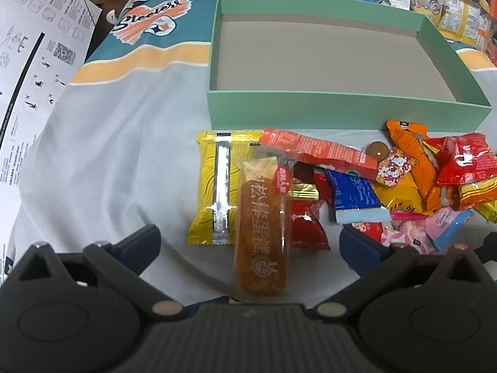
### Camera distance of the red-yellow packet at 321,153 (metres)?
0.259 m

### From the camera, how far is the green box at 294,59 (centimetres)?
37.5 cm

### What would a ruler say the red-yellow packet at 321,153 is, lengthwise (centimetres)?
12.0 cm

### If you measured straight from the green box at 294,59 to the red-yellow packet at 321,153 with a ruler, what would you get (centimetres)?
17.9 cm

